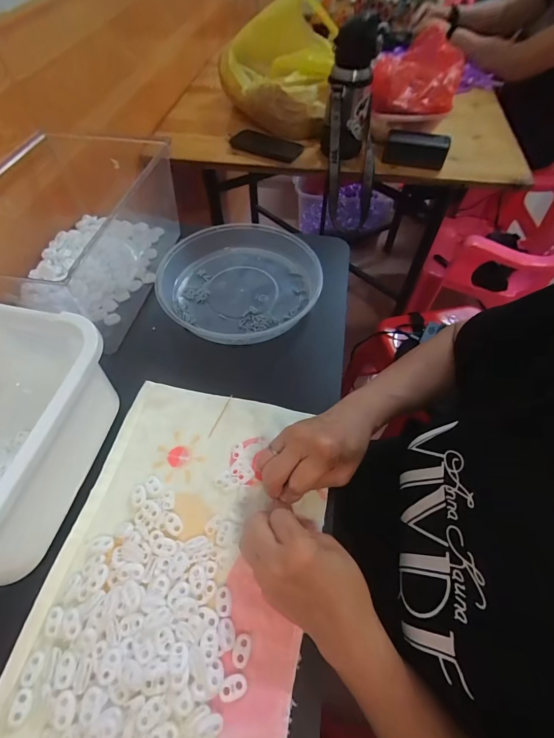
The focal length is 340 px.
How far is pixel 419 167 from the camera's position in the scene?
752 mm

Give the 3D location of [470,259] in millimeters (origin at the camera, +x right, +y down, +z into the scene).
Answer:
(581, -331, 1036)

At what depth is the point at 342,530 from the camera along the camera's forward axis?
18.75 inches

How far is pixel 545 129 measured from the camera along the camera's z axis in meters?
1.19

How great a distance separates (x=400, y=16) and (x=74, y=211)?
2.10m

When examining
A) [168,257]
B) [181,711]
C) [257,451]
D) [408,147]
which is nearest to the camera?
[181,711]

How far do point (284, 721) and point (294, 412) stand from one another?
266 mm

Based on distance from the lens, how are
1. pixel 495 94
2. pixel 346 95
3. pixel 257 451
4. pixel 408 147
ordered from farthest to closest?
pixel 495 94
pixel 408 147
pixel 346 95
pixel 257 451

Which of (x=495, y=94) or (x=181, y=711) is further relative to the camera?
(x=495, y=94)

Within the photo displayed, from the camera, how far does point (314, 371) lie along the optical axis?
52.8 centimetres

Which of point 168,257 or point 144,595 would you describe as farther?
point 168,257

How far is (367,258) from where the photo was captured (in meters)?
1.81

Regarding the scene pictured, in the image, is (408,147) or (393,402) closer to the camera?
(393,402)

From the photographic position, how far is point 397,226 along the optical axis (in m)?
1.66

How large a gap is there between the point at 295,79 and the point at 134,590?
3.256 ft

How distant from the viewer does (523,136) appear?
3.925ft

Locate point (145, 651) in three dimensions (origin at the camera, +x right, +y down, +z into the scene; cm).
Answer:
(-10.5, 22.6, 27.4)

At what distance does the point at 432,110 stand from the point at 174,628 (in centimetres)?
98.5

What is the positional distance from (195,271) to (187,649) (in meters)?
0.47

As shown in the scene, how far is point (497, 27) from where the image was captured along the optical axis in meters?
1.14

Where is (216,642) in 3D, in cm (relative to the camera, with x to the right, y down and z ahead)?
(-5.0, 22.7, 28.7)

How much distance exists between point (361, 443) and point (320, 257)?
0.32 meters

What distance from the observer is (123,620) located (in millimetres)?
292
